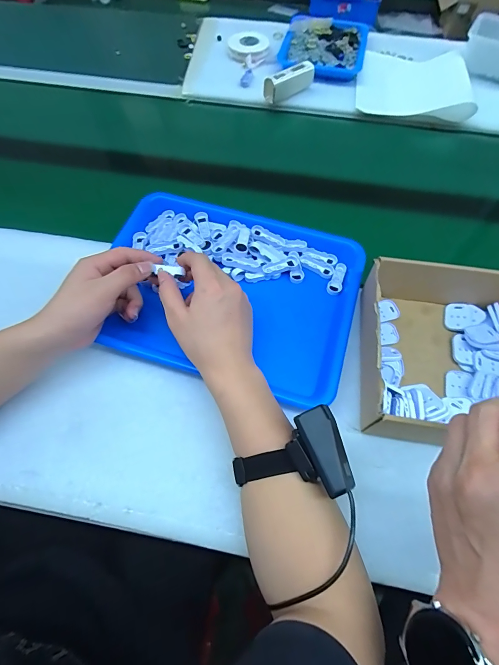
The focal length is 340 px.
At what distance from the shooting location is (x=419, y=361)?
1.365ft

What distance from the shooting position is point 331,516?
0.27 m

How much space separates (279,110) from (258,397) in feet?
2.06

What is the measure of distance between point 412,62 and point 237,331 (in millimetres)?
775

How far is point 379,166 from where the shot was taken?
0.74 meters

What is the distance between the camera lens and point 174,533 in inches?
12.92

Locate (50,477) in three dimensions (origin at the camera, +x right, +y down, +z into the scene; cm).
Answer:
(-20.6, 15.0, 34.8)

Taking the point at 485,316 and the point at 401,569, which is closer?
the point at 401,569

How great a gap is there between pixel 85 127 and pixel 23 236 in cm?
41.0

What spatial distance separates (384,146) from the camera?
0.70 metres

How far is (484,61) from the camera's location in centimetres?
68.8

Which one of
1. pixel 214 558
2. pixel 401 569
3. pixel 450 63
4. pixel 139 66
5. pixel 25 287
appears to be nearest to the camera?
pixel 401 569

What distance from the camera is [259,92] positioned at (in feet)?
2.25

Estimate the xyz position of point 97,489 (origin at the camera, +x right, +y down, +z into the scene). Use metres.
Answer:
(-0.156, 0.162, 0.345)

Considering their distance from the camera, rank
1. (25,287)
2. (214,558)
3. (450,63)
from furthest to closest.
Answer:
(450,63)
(25,287)
(214,558)

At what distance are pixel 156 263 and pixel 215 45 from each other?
0.67 meters

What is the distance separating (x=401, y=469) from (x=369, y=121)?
63.7cm

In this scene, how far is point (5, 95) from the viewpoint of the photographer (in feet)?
2.46

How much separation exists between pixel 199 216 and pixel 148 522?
1.297ft

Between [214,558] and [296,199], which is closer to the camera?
[214,558]

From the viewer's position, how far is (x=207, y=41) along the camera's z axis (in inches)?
30.05

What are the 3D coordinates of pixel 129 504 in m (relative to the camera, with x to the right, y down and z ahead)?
(-0.121, 0.174, 0.339)

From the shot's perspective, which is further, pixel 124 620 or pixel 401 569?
pixel 124 620
